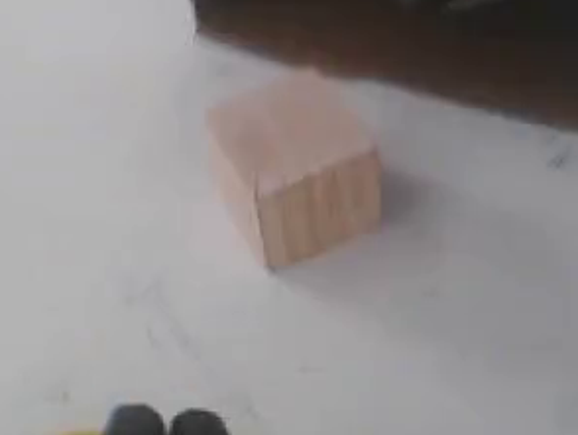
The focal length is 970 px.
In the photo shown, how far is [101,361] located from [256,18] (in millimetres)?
233

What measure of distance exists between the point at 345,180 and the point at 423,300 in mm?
66

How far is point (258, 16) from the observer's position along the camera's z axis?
56.7 cm

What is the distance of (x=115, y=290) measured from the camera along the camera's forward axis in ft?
1.507

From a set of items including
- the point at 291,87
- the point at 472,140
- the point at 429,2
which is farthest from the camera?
the point at 429,2

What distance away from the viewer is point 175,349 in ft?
1.432

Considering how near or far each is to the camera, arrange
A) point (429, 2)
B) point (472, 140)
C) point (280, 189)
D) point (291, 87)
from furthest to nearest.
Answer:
point (429, 2)
point (472, 140)
point (291, 87)
point (280, 189)

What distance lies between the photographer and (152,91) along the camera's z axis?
54.3cm

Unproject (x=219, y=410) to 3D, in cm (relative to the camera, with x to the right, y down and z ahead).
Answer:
(-3.0, 8.3, 41.7)

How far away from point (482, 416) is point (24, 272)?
0.734 feet

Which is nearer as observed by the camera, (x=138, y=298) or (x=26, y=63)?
(x=138, y=298)

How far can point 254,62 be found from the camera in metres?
0.551

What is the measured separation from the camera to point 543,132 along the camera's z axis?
0.502m

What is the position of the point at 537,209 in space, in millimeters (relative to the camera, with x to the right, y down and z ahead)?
(115, -4, 473)

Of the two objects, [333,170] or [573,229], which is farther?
[573,229]

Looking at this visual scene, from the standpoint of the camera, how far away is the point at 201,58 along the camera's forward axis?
0.557 m

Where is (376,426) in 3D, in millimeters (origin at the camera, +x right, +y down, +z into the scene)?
(36, 86, 409)

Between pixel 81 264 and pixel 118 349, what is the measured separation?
0.179ft

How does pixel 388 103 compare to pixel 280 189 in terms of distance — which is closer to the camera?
pixel 280 189

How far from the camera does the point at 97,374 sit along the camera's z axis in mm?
431

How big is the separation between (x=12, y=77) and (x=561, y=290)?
12.76 inches

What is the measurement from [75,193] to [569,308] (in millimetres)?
244

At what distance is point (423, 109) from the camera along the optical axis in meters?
0.518
